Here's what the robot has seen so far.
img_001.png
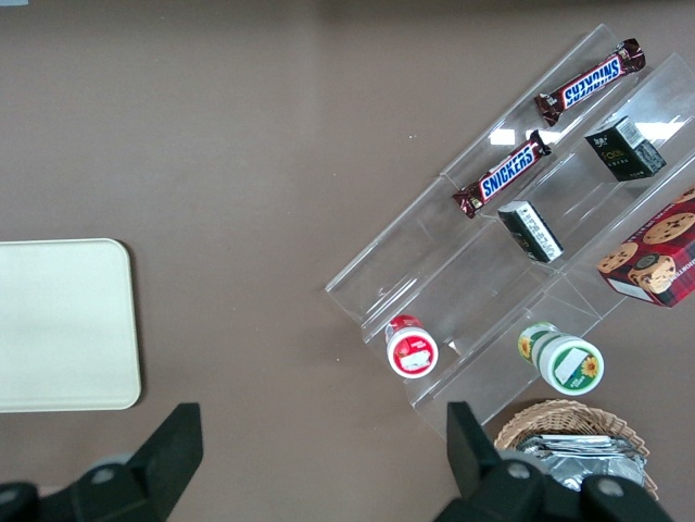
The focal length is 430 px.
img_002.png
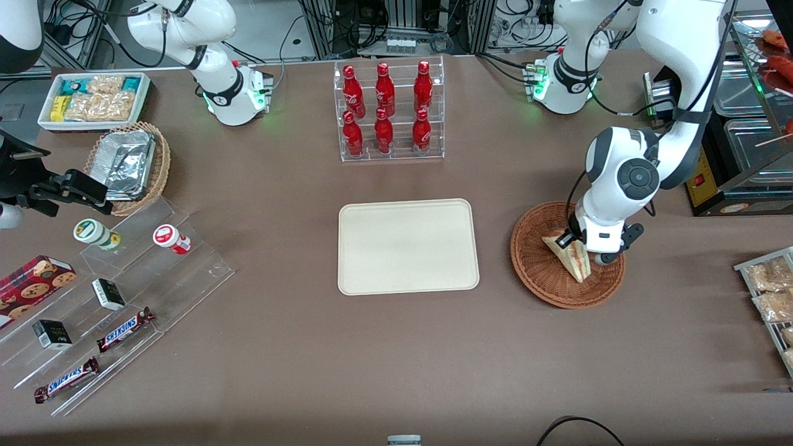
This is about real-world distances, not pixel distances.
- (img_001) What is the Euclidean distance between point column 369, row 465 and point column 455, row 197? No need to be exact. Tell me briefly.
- It's about 419 mm.
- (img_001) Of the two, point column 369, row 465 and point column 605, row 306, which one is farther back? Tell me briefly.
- It's point column 369, row 465.
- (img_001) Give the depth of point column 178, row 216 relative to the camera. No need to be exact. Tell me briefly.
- Roughly 620 mm.
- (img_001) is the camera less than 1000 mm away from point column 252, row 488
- Yes
